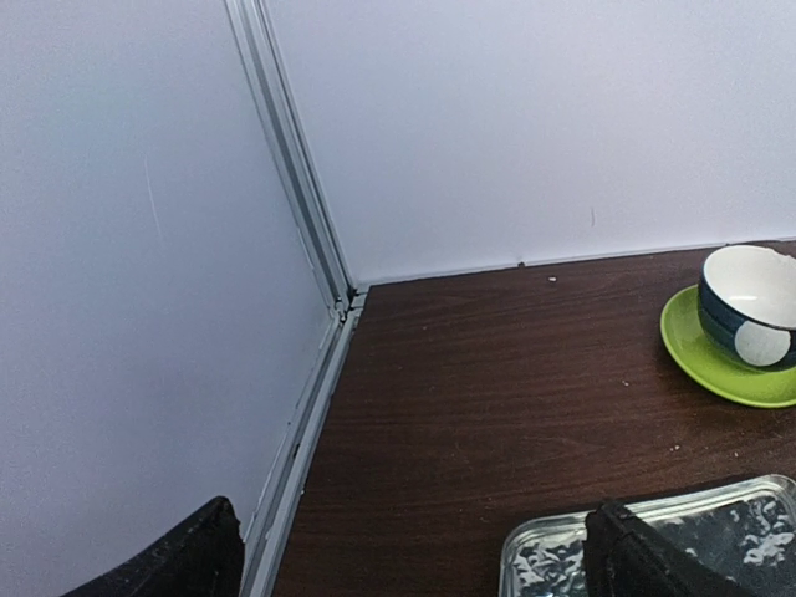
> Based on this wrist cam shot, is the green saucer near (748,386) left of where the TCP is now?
no
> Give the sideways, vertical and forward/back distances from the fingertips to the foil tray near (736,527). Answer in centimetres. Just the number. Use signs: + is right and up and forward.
+18.7, -9.6, +4.0
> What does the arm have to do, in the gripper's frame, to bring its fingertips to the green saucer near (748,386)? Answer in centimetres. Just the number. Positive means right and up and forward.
+24.5, -5.9, +12.9
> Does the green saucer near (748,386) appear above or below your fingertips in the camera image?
above
